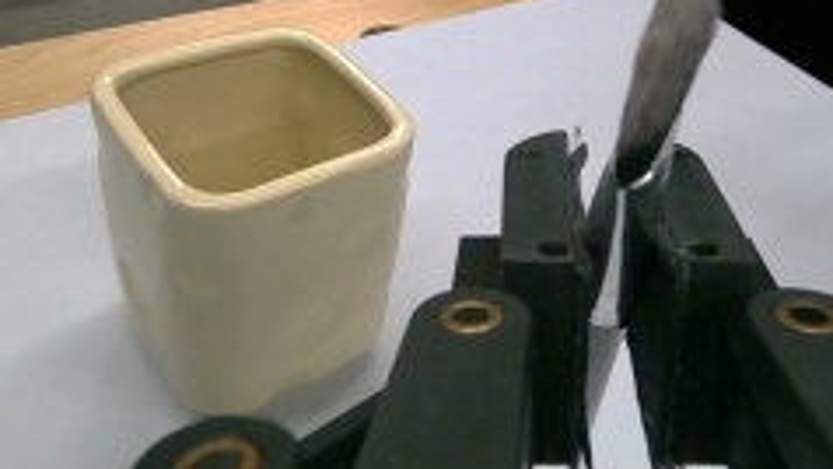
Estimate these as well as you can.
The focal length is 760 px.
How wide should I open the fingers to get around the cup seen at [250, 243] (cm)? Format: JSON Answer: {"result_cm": 10}
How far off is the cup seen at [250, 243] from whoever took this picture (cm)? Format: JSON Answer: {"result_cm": 21}
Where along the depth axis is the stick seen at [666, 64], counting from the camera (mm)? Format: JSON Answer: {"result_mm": 80}
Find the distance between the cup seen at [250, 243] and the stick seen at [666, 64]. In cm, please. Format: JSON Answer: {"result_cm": 16}
